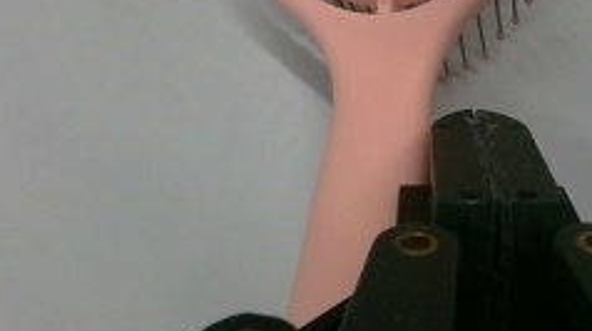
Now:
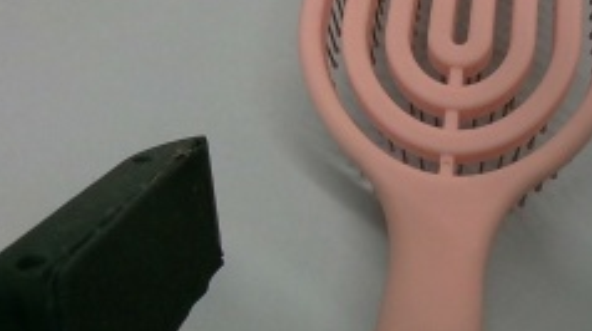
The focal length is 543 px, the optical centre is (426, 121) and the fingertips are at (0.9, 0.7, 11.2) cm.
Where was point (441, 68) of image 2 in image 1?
out of view
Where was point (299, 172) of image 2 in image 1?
[254, 43]
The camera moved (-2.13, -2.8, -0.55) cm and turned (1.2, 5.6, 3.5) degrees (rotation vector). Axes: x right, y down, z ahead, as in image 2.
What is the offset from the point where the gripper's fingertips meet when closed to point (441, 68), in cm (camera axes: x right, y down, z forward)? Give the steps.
In image 1: out of view, so can't triangulate
Depth ≈ 10.1 cm
Right of the camera = (x − centre x) × depth ÷ focal length = (441 − 426) × 10.1 ÷ 543 = 0.3 cm
Down from the camera = (y − centre y) × depth ÷ focal length = (68 − 121) × 10.1 ÷ 543 = -1.0 cm
Offset = (right, down, depth) − fingertips = (0.3, -1.0, 10.1) − (0.9, 0.7, 11.2) = (-0.6, -1.7, -1.1) cm
Between the fingers? no
